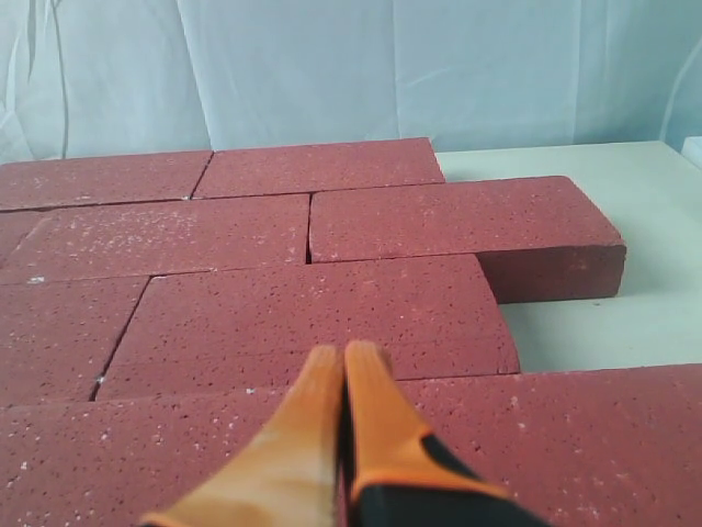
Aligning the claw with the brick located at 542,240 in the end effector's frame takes 15 centimetres right and 7 centimetres down.
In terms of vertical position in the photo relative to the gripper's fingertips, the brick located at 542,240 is further up.
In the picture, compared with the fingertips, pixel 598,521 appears lower.
